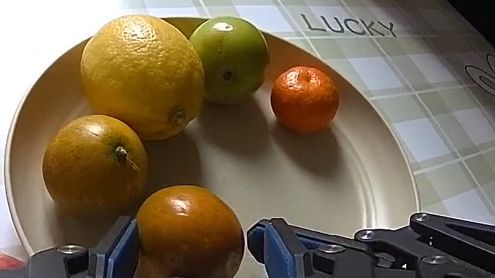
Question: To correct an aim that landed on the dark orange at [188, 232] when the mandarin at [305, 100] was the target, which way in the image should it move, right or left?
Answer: Right.

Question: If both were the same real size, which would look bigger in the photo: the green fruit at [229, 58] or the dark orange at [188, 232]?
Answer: The dark orange.

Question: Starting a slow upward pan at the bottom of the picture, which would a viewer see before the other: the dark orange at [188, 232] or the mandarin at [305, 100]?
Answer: The dark orange.

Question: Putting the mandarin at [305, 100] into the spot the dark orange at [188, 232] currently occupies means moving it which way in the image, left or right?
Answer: Left.

